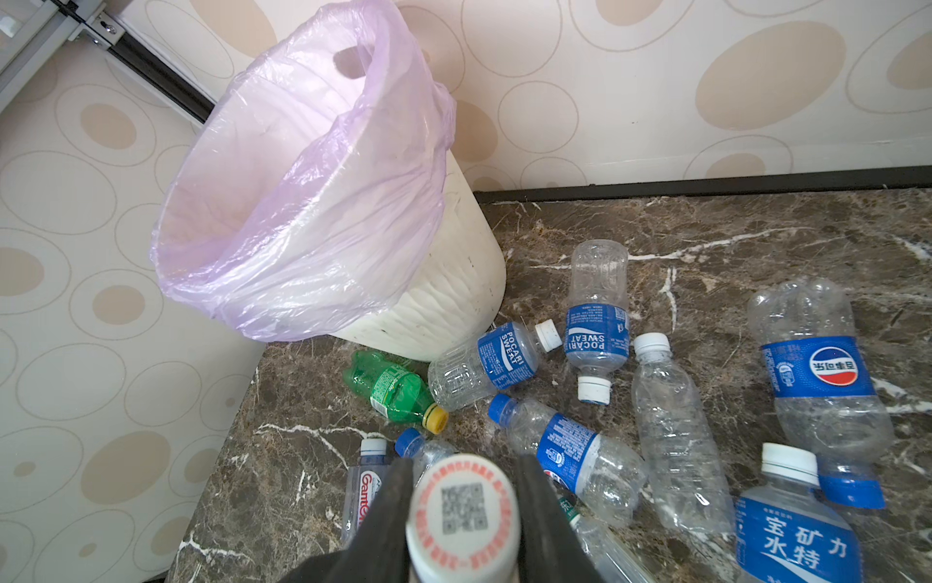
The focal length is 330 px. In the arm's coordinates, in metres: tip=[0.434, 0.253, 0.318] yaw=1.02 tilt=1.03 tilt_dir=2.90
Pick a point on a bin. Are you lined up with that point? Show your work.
Bin: at (312, 201)
Going straight down, the gripper lands at: (462, 475)
Gap right in the picture ≈ -0.097 m
Gap up in the picture ≈ 0.134 m
Picture right, in the arm's axes = (cos(yaw), sin(yaw)) = (cos(1.02), sin(1.02)) = (0.523, 0.852)
Picture up, in the arm's axes = (-sin(yaw), cos(yaw)) = (-0.852, 0.523)
Move = gap right × picture right + gap up × picture up = -0.097 × (0.523, 0.852) + 0.134 × (-0.852, 0.523) = (-0.165, -0.013) m
Goal = tip + move = (0.434, 0.253) + (-0.165, -0.013) = (0.269, 0.240) m
Distance to move = √((-0.165)² + (-0.013)²) = 0.166 m
Lined up (within 0.02 m)? 0.166 ≥ 0.02, so no
